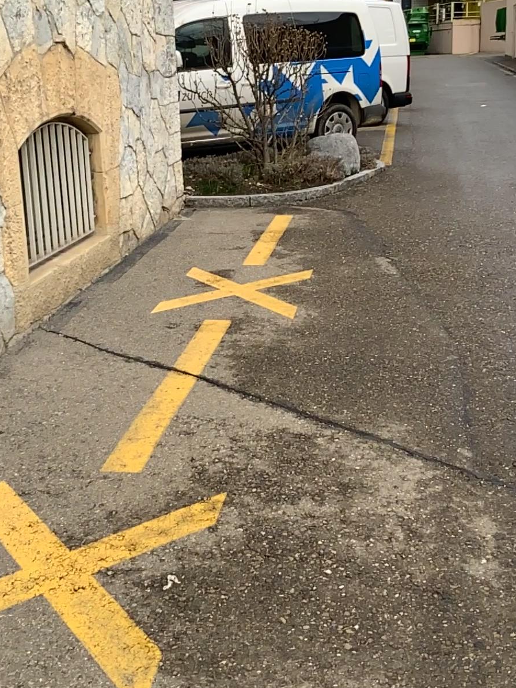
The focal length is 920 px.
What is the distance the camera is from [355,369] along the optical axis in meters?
4.20

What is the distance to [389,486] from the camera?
3143mm

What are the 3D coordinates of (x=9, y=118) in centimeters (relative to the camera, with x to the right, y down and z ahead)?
(-120, -109, 438)

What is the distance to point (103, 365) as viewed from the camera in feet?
14.0

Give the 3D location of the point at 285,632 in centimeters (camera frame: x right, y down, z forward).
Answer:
(7, 74, 241)

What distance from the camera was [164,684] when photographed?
2.25m

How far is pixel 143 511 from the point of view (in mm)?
3006

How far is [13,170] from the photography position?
4.44m

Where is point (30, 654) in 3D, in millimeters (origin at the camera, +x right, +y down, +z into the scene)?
(-564, 768, 2343)

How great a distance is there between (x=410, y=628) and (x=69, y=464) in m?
1.43

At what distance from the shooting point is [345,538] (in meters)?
2.83

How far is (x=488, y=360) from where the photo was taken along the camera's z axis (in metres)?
4.26

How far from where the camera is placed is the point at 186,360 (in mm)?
4303
